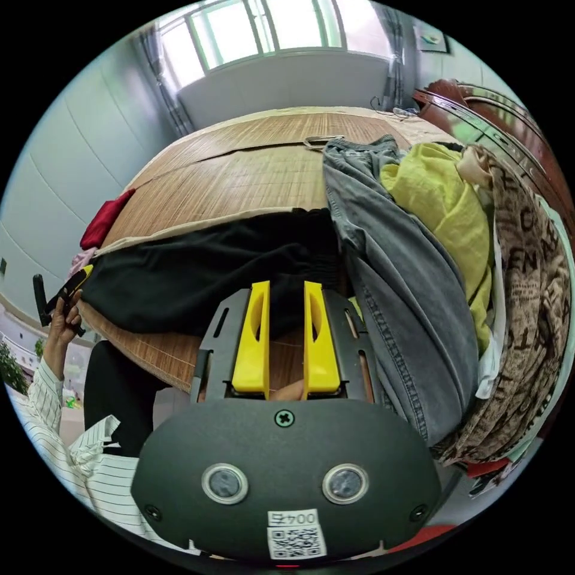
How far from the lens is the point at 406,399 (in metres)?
0.149

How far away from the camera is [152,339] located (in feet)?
0.877

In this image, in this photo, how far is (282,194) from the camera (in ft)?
1.211

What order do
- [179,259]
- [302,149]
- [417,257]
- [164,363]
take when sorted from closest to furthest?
[417,257]
[164,363]
[179,259]
[302,149]

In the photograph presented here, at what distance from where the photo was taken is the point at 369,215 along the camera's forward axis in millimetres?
219

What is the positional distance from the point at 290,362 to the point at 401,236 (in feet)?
0.763

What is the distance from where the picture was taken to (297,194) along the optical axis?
36.2 cm

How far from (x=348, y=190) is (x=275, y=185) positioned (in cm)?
22.8

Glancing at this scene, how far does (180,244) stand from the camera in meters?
0.312

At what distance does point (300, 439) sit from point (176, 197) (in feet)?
2.283

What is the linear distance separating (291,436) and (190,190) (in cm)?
67.4

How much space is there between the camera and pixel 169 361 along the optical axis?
9.71 inches

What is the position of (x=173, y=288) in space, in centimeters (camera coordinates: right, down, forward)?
(-23.3, -0.6, 29.1)

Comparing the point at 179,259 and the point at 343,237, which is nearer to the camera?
the point at 343,237

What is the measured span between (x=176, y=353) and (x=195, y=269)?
0.163 m

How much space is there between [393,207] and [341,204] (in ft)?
0.343

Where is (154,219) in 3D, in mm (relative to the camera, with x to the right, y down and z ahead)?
(-470, -251, 440)

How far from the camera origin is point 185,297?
274 mm

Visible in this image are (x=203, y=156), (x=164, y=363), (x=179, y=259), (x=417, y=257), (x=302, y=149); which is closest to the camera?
(x=417, y=257)

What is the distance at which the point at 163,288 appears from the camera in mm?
295

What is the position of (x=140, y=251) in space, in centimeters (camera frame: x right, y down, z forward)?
(-40.9, -11.0, 34.5)

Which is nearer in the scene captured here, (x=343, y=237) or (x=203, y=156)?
(x=343, y=237)
